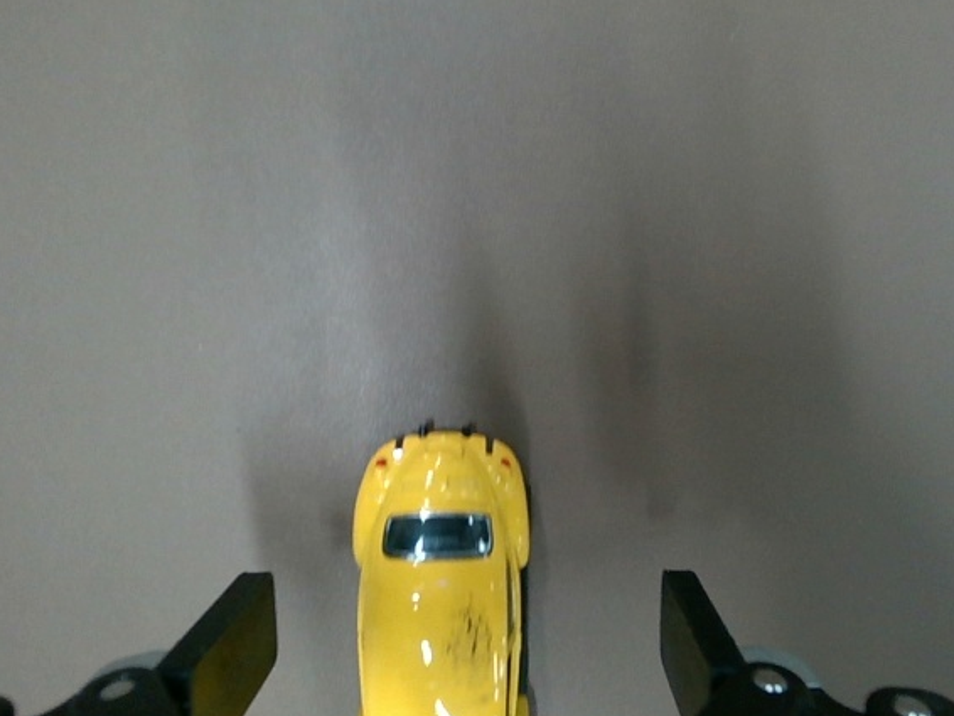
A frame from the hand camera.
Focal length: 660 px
Input: What left-right shift would put the TCP in line with the car at (440, 523)?
Output: Around 6 mm to the left.
Input: The car at (440, 523) relative to the end effector axis, up/down, as seen from the wrist camera?
Output: Looks like 20 mm up.
